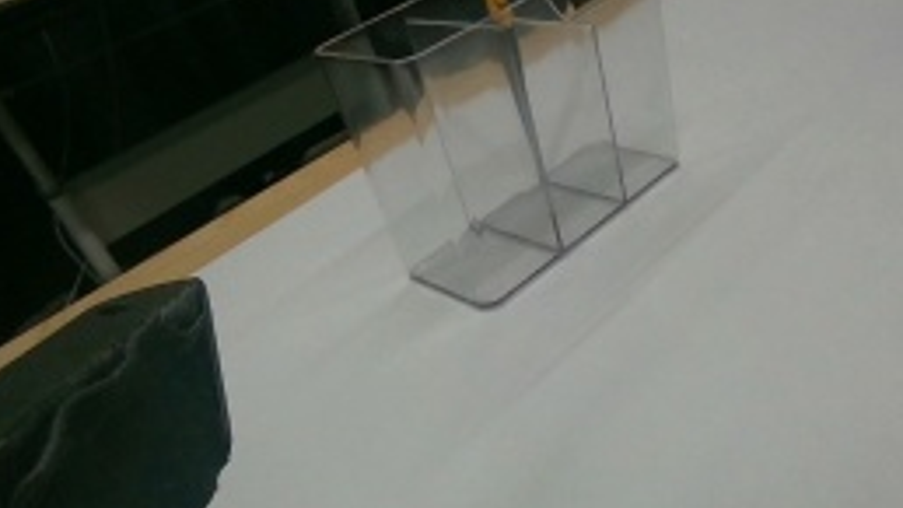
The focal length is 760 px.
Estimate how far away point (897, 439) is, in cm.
20.6
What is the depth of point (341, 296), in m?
0.338
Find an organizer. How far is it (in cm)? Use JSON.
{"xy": [502, 106], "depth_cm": 27.0}
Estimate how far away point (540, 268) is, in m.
0.312
